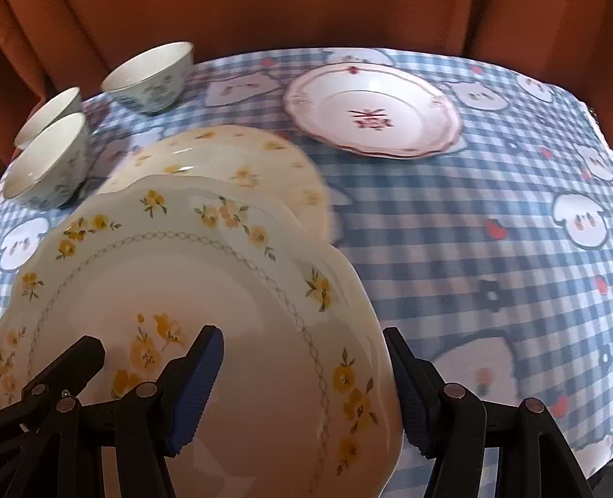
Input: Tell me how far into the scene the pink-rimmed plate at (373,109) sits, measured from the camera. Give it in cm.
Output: approximately 29.1 centimeters
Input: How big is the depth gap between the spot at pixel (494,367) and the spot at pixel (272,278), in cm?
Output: approximately 4.3 centimeters
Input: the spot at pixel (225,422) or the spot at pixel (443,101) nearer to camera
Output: the spot at pixel (225,422)
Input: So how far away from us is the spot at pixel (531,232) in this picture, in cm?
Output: approximately 21.7 centimeters
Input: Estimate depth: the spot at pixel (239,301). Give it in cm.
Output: approximately 12.4 centimeters
